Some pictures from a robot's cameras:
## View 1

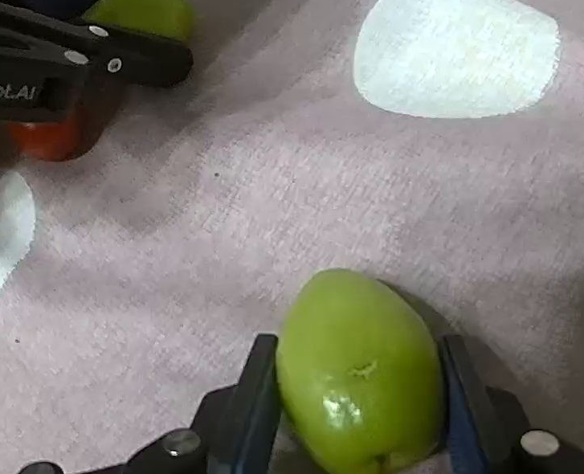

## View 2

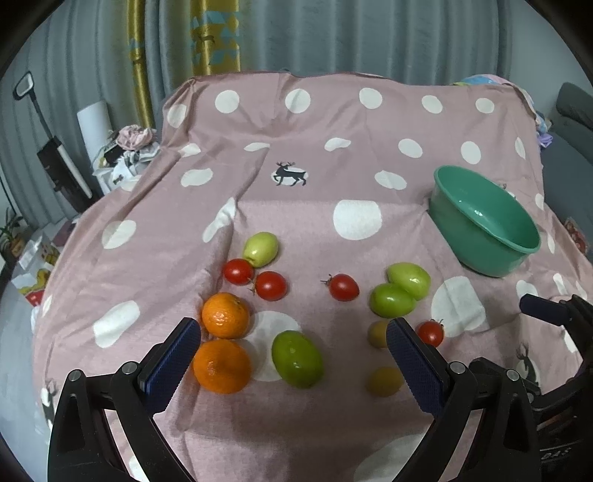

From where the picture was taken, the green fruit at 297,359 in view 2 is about 155 millimetres away.
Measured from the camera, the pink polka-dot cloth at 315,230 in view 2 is 290 millimetres away.
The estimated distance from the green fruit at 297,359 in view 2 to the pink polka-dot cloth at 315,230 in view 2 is 174 millimetres.
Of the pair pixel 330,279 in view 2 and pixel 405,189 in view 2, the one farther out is pixel 405,189 in view 2.
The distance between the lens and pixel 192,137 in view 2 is 522 millimetres.
